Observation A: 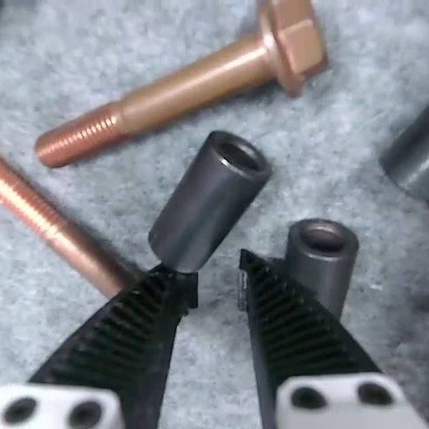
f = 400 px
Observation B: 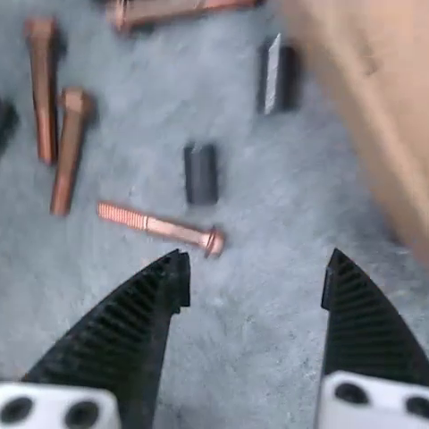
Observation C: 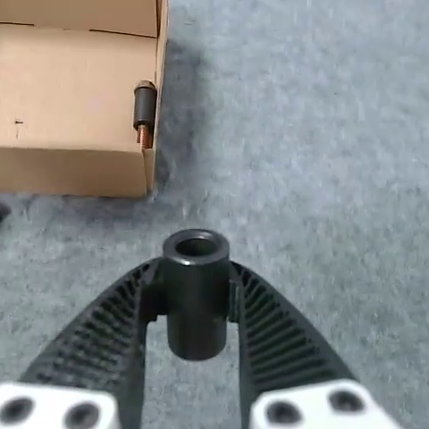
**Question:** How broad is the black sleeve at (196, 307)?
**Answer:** Approximately 19mm.

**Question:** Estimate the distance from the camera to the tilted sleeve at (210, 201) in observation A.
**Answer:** Approximately 93mm.

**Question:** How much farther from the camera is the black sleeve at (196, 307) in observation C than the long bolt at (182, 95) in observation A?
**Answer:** 35mm.

